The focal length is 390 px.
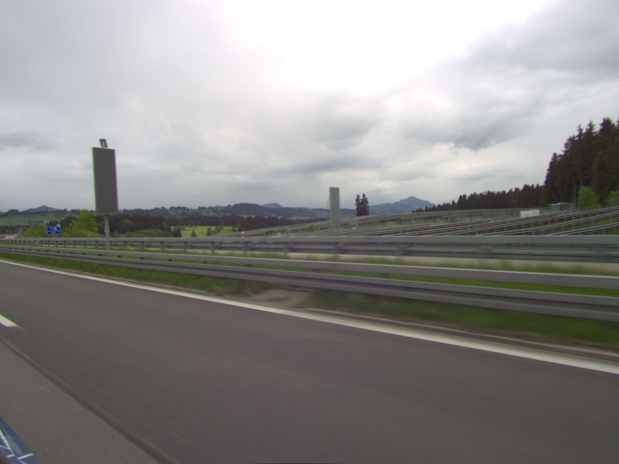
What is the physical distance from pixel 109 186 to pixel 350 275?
49.9 feet

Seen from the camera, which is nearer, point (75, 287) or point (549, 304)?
point (549, 304)

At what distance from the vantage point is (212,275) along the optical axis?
1060 centimetres

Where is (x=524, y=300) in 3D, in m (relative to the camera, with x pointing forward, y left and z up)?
(5.58, -3.06, -0.95)

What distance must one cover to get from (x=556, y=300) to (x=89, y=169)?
19557 mm

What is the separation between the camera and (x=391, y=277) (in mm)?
8028

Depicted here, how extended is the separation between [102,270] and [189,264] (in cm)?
585

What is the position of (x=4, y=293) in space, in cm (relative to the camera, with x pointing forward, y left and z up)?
(1062, 855, -167)

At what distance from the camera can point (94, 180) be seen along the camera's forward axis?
18.5 m

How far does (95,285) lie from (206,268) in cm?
434

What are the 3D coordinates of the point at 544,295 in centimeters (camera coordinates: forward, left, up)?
(536, -320, -85)

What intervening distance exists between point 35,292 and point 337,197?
2537 cm

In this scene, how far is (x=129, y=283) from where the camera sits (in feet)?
41.7

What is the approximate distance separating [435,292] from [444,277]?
0.84m

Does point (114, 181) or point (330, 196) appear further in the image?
point (330, 196)

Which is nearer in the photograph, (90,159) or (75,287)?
(75,287)

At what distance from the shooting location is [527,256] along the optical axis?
26.8 feet

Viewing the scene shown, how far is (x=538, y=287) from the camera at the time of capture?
6735 millimetres

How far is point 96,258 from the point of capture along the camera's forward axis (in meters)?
17.5

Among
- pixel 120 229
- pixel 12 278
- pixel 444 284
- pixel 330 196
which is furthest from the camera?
pixel 120 229

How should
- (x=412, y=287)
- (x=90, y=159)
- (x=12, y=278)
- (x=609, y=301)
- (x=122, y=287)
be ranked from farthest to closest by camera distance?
1. (x=90, y=159)
2. (x=12, y=278)
3. (x=122, y=287)
4. (x=412, y=287)
5. (x=609, y=301)

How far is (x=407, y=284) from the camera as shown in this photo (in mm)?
6726

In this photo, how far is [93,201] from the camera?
18.7 metres
